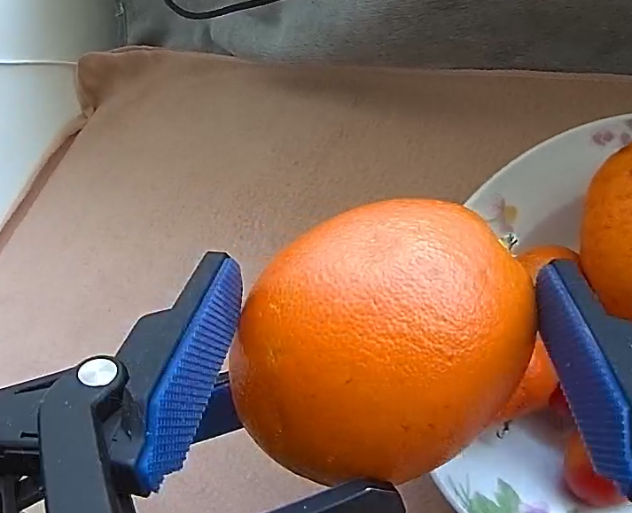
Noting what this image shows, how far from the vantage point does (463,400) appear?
102 millimetres

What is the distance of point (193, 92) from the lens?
417 millimetres

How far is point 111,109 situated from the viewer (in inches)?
18.55

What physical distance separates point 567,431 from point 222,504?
0.506 ft

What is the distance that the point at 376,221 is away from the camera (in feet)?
0.380

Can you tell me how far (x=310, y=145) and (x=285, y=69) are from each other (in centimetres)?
8.2

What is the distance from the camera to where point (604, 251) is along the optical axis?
15.5 centimetres

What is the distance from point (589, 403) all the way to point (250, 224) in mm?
251

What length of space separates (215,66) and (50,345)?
24.8cm

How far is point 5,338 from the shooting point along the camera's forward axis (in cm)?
38.2

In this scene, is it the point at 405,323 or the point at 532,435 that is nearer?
the point at 405,323

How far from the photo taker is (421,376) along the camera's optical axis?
10.0 cm

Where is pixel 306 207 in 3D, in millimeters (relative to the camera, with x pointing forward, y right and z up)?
(300, -5, 27)

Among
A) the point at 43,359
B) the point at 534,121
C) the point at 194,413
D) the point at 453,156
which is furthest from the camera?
the point at 43,359

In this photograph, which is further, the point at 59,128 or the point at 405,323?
the point at 59,128

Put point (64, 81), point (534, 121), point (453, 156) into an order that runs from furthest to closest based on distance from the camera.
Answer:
point (64, 81)
point (453, 156)
point (534, 121)

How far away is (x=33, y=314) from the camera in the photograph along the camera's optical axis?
14.96 inches

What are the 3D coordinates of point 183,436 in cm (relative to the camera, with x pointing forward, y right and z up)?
(9.0, -2.3, -3.2)

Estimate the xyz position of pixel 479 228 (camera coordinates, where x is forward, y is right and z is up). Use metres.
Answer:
(0.114, 0.035, 0.006)

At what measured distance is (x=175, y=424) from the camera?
0.086m

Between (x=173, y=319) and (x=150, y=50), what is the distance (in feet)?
1.309

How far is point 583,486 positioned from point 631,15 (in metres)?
0.181

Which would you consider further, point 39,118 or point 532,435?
point 39,118
